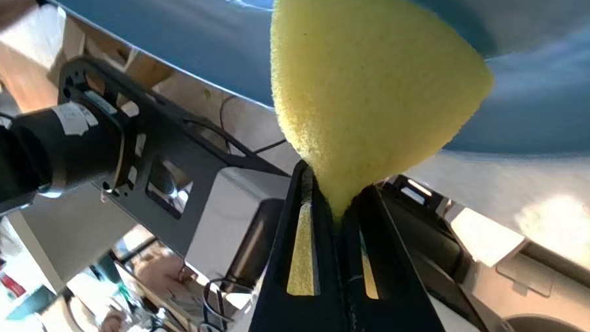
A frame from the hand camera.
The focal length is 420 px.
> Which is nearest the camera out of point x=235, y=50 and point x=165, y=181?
point x=235, y=50
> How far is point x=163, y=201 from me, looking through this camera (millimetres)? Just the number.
452
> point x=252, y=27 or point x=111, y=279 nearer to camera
point x=252, y=27
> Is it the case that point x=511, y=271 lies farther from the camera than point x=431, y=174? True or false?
true
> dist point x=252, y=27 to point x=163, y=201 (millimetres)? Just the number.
251
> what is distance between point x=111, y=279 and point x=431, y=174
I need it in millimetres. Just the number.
1888
